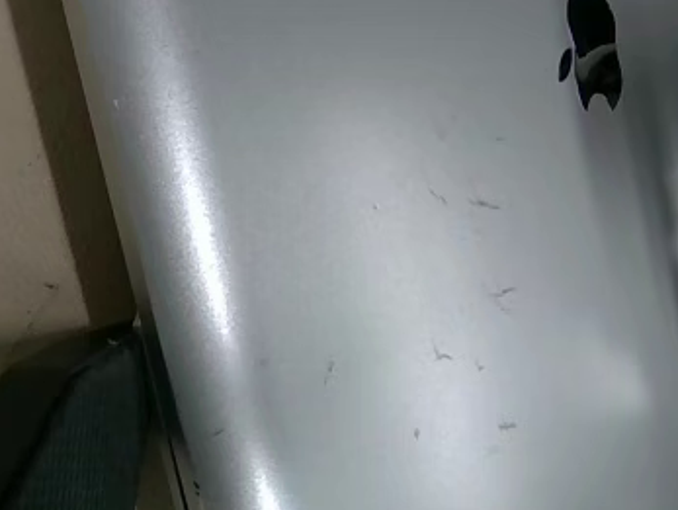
- From the spot at pixel <454, 489>, how far is the spot at pixel <569, 282>?
A: 9 cm
B: 15 cm
C: 27 cm
D: 5 cm
- D
- Find the depth of the spot at pixel <538, 354>.
A: 13 cm
B: 22 cm
- A
- Camera distance of the spot at pixel <569, 282>?
A: 7 cm
B: 14 cm
- B
- How far away from the viewer does the spot at pixel <479, 253> sit?
A: 22 cm
B: 12 cm
C: 7 cm
- B
- Please give distance of the spot at pixel <653, 280> from the spot at pixel <479, 253>.
A: 4 cm
B: 7 cm
- B
- So how far away from us is the spot at pixel <409, 509> in this picture?
A: 16 cm
B: 24 cm
C: 37 cm
D: 11 cm
- D
